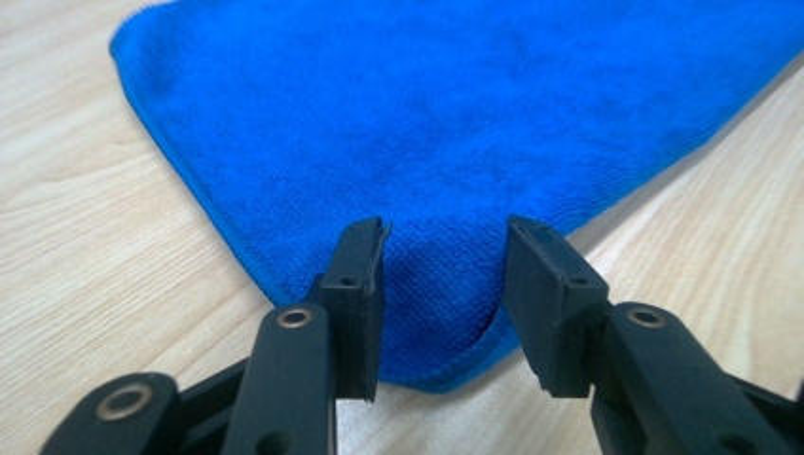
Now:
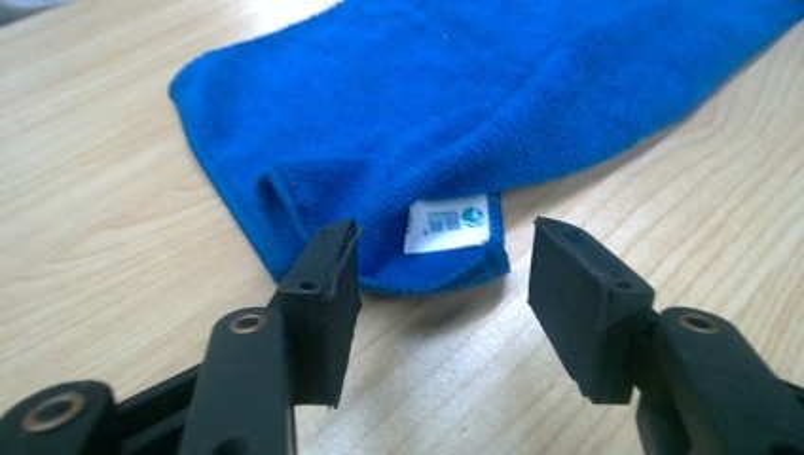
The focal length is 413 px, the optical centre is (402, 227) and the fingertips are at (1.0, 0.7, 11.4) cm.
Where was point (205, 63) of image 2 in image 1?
[144, 18]
